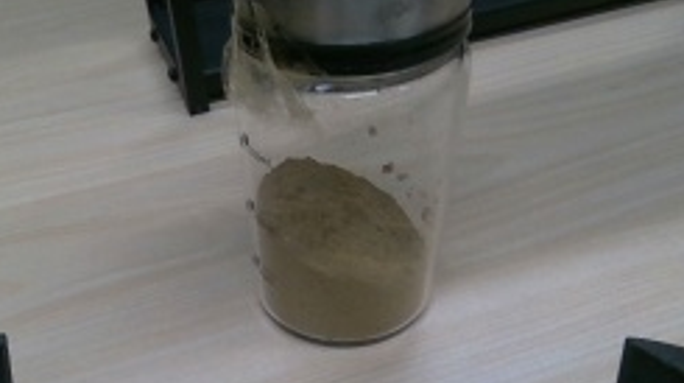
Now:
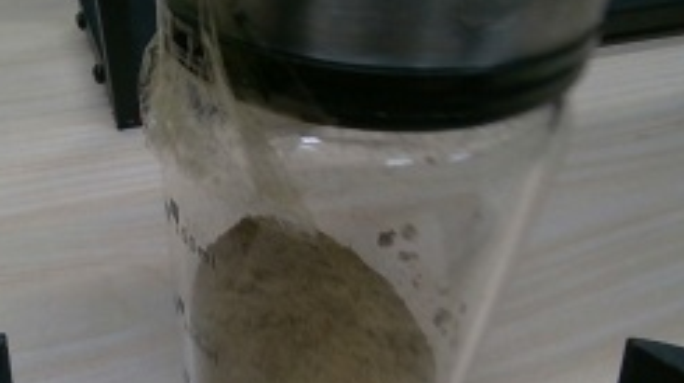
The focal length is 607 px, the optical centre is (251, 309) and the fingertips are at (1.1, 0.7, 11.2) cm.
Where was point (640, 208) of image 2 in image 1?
[604, 143]
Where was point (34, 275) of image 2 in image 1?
[140, 219]
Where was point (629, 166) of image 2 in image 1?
[600, 112]
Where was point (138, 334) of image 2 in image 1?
[219, 250]
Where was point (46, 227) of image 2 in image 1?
[143, 189]
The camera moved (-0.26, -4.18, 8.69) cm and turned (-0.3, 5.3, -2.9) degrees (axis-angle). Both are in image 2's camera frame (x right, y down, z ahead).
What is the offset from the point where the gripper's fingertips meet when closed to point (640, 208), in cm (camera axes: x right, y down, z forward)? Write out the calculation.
In image 1: (604, 143)
Lens distortion: small
Corrected for the turn = (604, 143) rotated by (0.3, -5.3, 2.9) degrees = (540, 163)
Disparity in x = 540 - 640 = -100 px
Pixels from centre = 540 - 251 = 289 px
Depth = (focal length * move right - pixels from centre * move ahead) / disparity = (607 * (-0.26) - 289 * 8.69) / (-100) = (-157.82 - 2511.41) / (-100) = -2669.23 / (-100) = 26.7 cm
Right of the camera ≈ 17.3 cm
Down from the camera ≈ -4.5 cm
From the fingertips = (right, down, depth) - fingertips = (17.3, -4.5, 26.7) - (1.1, 0.7, 11.2) = (16.2, -5.2, 15.5) cm
If I closed now, would that point be between the fingertips? no
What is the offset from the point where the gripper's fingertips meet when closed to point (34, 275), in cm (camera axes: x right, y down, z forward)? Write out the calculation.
In image 1: (140, 219)
Lens distortion: small
Corrected for the turn = (140, 219) rotated by (0.3, -5.3, 2.9) degrees = (86, 207)
Disparity in y = 207 - 275 = -68 px
Pixels from centre = 207 - 309 = -102 px
Depth = (focal length * move down - pixels from centre * move ahead) / disparity = (607 * (-4.18) - (-102) * 8.69) / (-68) = (-2537.26 - (-886.38)) / (-68) = -1650.88 / (-68) = 24.3 cm
Right of the camera = (x - centre x) * depth / focal length = (34 - 251) * 24.3 / 607 = -8.7 cm
Down from the camera = (y - centre y) * depth / focal length = (275 - 309) * 24.3 / 607 = -1.4 cm
From the fingertips = (right, down, depth) - fingertips = (-8.7, -1.4, 24.3) - (1.1, 0.7, 11.2) = (-9.8, -2.1, 13.1) cm
If I closed now, would that point be between the fingertips? no
